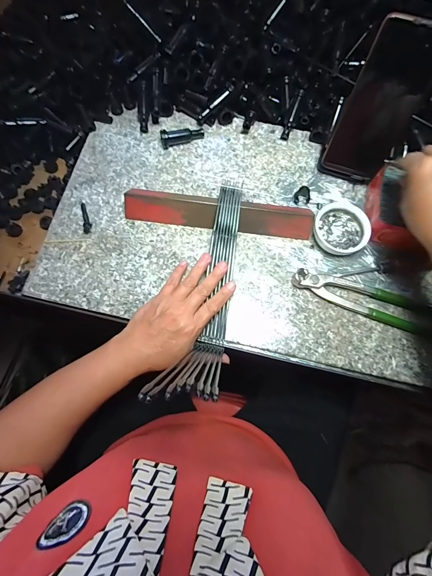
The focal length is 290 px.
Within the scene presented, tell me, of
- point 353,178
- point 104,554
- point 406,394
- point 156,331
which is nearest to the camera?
point 104,554

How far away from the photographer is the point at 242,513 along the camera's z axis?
238 mm

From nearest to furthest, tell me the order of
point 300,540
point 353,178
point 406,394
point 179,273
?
1. point 300,540
2. point 179,273
3. point 353,178
4. point 406,394

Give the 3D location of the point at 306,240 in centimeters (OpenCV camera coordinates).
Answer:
(12.9, -6.7, 41.3)

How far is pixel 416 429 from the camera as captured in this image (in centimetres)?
72.8

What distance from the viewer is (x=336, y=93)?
0.427 metres

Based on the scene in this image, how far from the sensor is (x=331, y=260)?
40.5cm

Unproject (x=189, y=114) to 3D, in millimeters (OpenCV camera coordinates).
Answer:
(-42, -278, 467)

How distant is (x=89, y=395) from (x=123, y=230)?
0.719 feet

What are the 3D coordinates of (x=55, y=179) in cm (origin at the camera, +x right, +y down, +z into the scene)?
(-25.2, -17.1, 45.8)

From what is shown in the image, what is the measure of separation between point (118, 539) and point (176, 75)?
21.35 inches

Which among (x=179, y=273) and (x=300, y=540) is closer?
(x=300, y=540)

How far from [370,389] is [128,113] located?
3.130 ft

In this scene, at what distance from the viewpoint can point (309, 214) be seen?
1.316 ft

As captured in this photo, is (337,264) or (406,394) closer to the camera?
(337,264)

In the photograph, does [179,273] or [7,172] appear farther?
[7,172]

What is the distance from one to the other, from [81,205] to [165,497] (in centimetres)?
37.6

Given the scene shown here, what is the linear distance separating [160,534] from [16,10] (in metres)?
0.814

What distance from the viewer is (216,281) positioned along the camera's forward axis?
0.367 meters

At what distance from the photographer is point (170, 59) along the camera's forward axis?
431mm

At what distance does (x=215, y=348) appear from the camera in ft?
1.214

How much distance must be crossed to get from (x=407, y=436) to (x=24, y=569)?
2.875ft

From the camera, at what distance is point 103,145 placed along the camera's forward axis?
0.456 m
